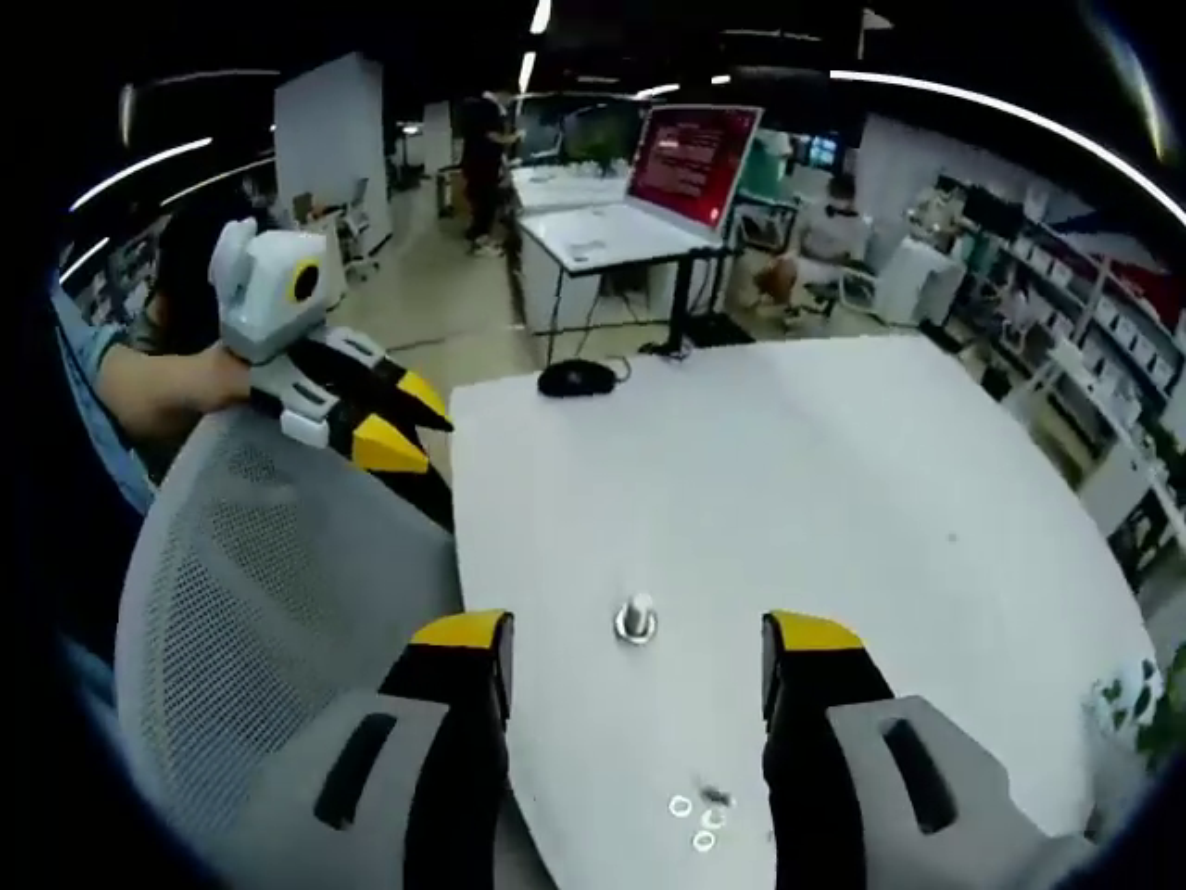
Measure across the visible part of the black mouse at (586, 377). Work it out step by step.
Real span ~ 11.3 cm
Edges: (540, 377), (616, 377)
Span in pixels = 616 - 540 = 76 px
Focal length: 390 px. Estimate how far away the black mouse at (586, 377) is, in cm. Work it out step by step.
Depth = focal length * real span / span in pixels = 390 * 11.3 / 76 = 58.0 cm
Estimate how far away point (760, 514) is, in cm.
42.9
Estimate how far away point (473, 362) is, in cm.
218.2
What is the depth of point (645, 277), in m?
2.289
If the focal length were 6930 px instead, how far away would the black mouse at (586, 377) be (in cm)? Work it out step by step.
Depth = focal length * real span / span in pixels = 6930 * 11.3 / 76 = 1030.4 cm
